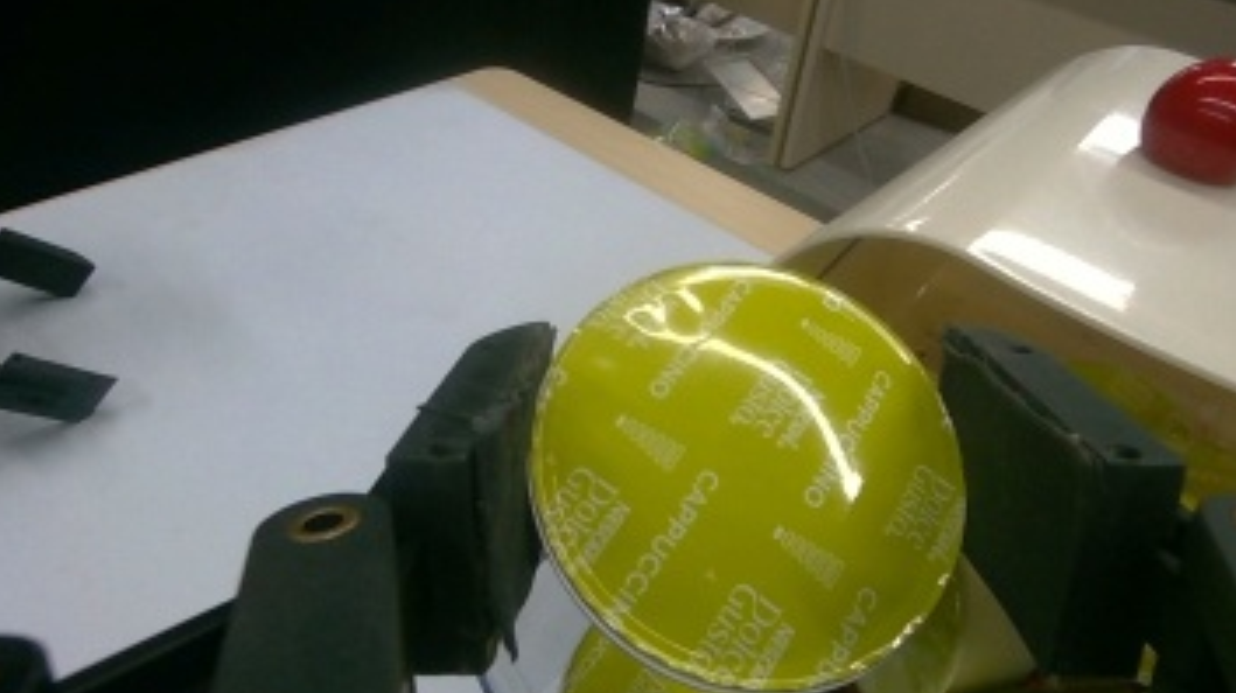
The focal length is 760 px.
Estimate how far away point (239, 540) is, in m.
0.300
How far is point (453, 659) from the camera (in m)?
0.074
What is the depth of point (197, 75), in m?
0.875
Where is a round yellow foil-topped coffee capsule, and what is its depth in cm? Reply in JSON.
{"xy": [751, 484], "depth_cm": 8.5}
